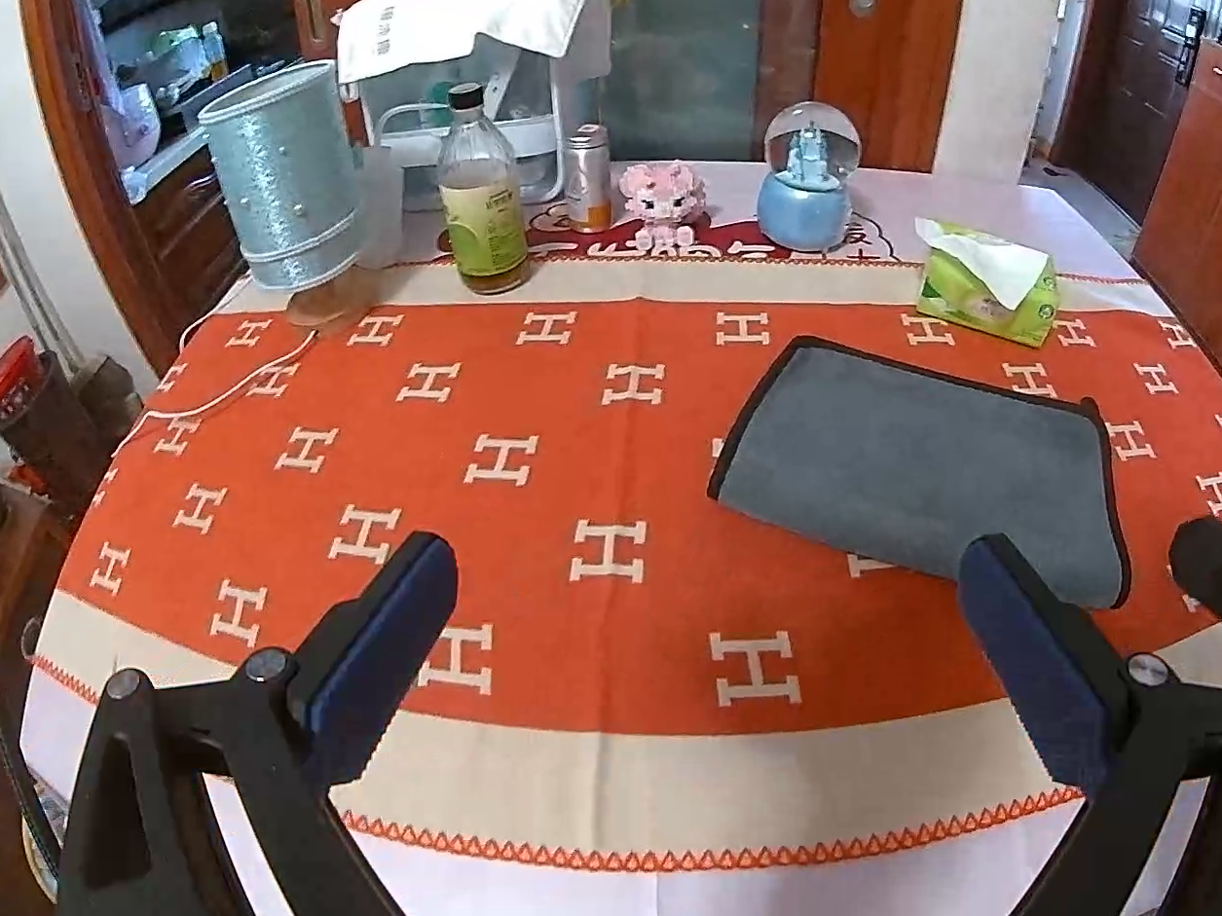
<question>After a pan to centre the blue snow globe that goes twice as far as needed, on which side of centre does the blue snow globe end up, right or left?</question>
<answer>Left.</answer>
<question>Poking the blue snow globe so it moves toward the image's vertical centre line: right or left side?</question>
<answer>Right.</answer>
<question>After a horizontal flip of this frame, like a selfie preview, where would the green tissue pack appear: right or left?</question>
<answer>Left.</answer>
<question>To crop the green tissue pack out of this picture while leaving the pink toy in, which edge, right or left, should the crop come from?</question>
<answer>Right.</answer>
